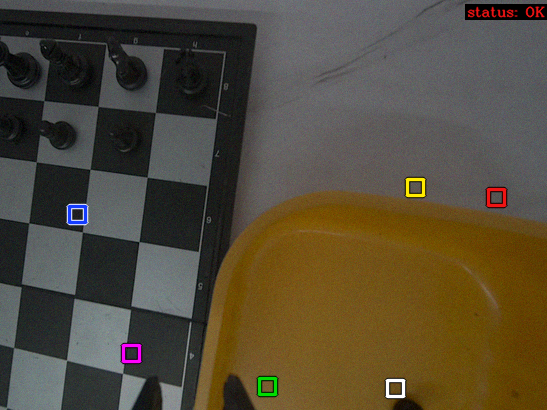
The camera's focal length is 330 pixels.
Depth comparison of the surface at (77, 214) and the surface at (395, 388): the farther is the surface at (395, 388).
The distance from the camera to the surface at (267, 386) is 0.201 m.
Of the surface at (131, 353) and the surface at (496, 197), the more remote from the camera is the surface at (496, 197).
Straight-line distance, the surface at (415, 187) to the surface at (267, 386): 0.138 m.
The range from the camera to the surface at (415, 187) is 0.215 m.
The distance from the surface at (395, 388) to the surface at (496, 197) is 0.113 m.
